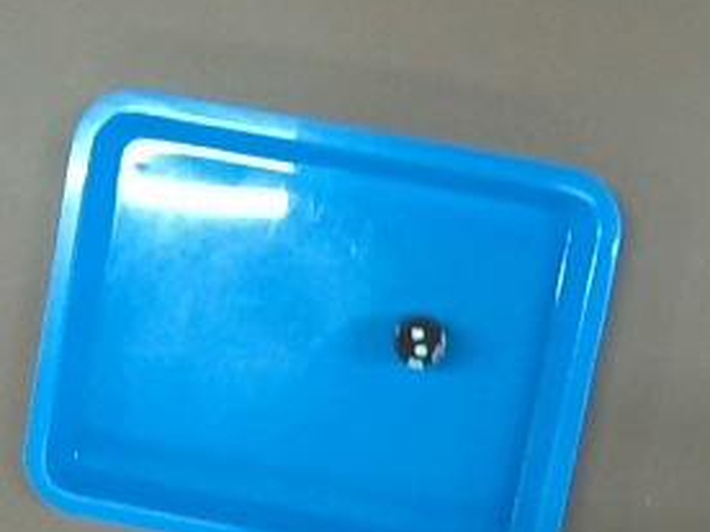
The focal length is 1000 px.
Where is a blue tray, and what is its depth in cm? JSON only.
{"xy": [222, 394], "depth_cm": 63.9}
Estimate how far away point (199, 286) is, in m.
0.63
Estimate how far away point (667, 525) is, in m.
0.64
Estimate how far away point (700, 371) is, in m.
0.63
